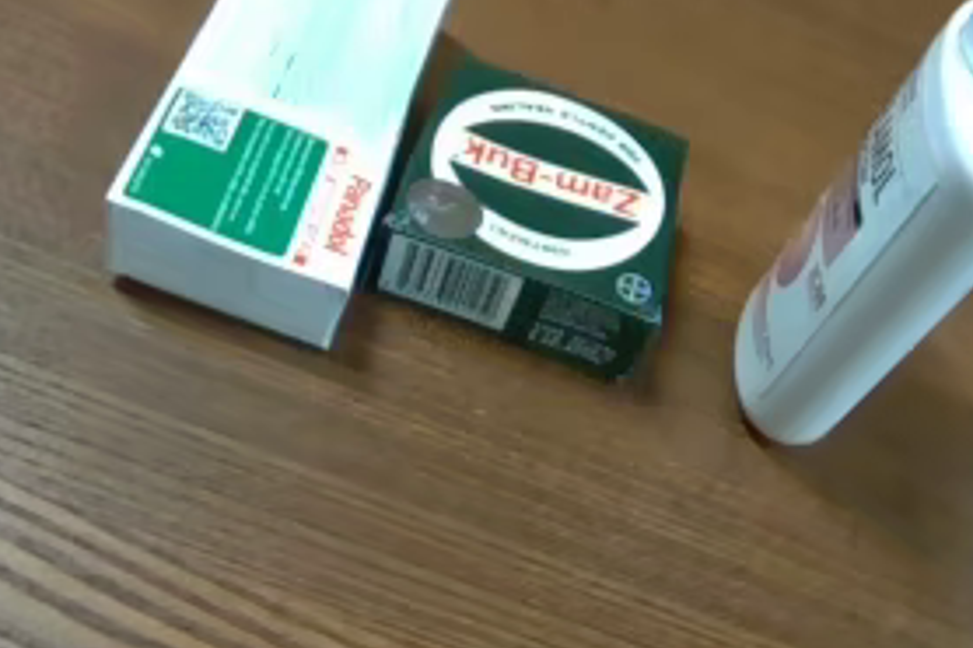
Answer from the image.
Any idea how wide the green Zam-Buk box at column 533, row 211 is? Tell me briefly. I'd say 6.3 centimeters.
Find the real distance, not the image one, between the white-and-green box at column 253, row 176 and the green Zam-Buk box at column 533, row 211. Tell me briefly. Around 6.2 centimeters.
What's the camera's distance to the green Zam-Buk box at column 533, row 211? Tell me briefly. Looks like 25.7 centimeters.
